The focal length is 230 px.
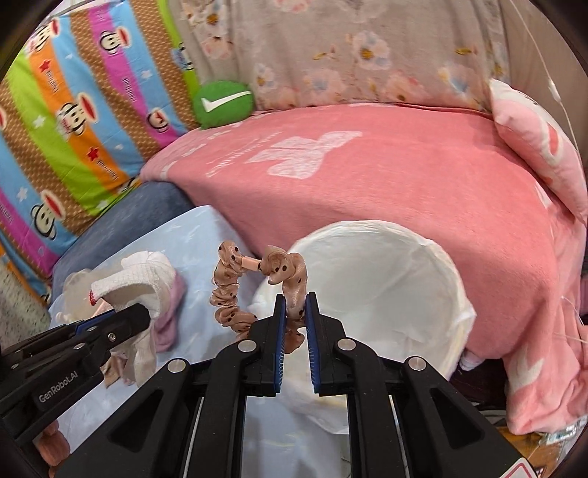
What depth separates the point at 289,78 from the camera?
86.9 cm

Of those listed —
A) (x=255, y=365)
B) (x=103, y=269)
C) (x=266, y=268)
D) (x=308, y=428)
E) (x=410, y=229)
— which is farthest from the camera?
(x=103, y=269)

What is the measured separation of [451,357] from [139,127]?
4.339ft

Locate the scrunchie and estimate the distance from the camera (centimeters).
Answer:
[232,294], 14.0 centimeters

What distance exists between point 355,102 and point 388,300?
0.84m

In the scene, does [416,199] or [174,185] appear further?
[174,185]

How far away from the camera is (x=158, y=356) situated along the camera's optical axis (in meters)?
0.24

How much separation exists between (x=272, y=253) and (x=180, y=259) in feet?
1.09

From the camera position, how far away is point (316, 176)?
402mm

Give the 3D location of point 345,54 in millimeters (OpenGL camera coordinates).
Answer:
(194, 750, -636)

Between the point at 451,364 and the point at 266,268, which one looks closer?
the point at 266,268

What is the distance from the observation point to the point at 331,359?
75mm

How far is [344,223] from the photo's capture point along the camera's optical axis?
0.32 metres

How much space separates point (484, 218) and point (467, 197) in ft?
0.16

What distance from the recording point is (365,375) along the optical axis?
0.06 m

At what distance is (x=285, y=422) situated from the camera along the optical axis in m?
0.17

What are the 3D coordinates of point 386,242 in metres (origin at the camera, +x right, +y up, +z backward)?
(0.133, 0.007, -0.314)

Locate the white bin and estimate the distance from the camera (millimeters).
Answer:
[423, 265], 280 millimeters

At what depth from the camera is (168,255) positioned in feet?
1.33
